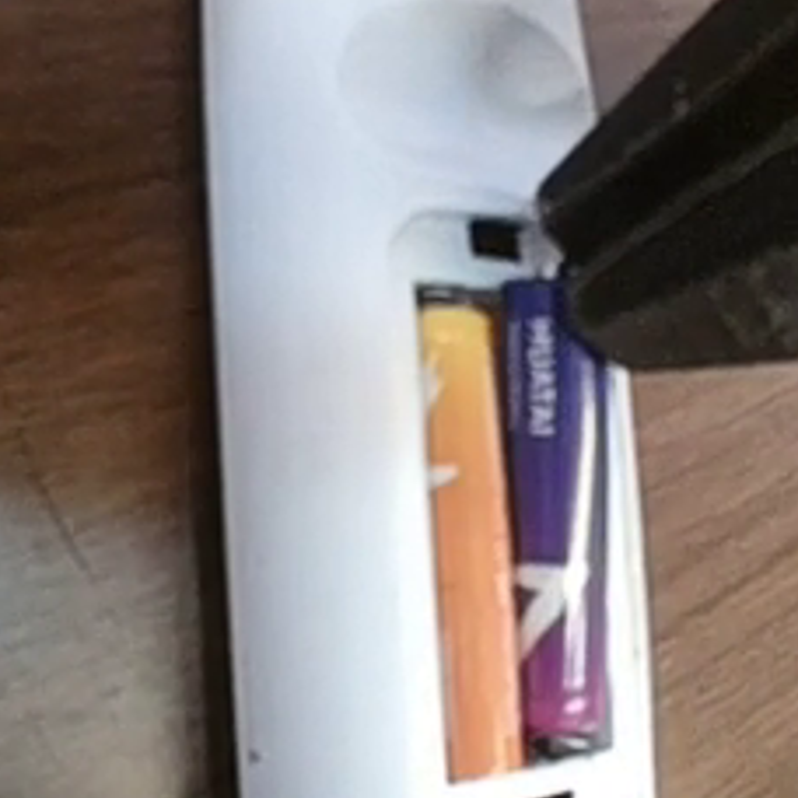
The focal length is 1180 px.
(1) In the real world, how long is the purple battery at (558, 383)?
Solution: 45 mm
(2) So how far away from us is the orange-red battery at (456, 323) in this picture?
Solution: 107 mm
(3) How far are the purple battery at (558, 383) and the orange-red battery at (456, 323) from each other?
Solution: 12 mm
